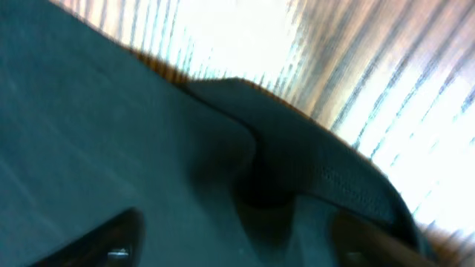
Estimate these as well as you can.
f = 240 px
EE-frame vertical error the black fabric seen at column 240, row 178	0.2 cm up.
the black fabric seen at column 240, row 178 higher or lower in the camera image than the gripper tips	Higher.
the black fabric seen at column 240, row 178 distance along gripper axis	2.6 cm.
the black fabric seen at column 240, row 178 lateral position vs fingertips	0.2 cm to the right.
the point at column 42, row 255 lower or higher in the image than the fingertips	Lower.
